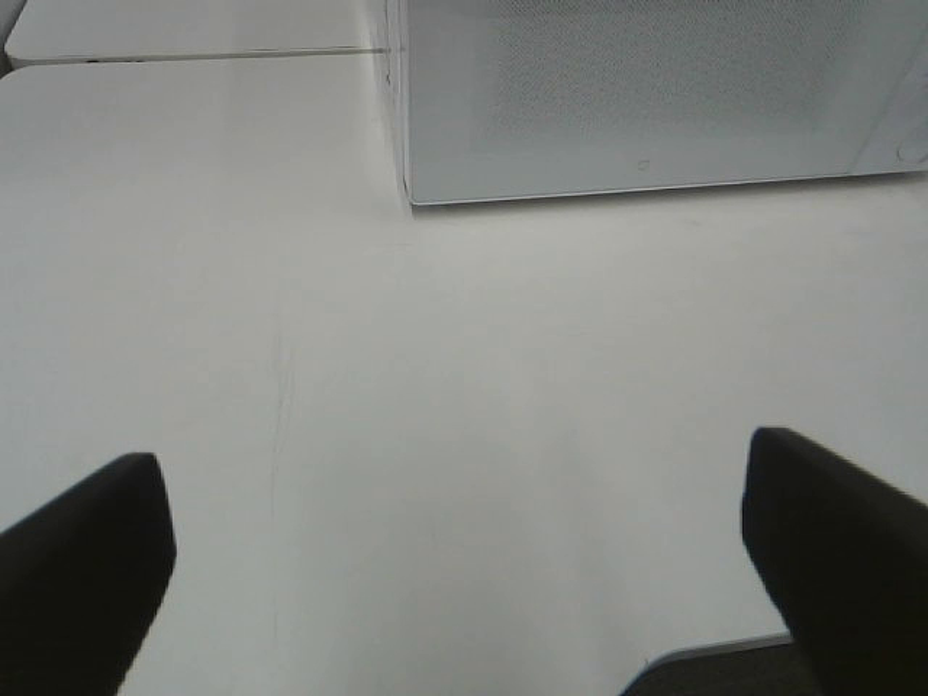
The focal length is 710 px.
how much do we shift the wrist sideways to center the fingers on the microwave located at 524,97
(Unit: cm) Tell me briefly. Maybe 4.8 centimeters to the right.
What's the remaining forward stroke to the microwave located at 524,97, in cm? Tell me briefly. 40.4 centimeters more.
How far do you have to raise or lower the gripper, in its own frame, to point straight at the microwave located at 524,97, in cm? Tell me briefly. A correction of 3.8 centimeters up.
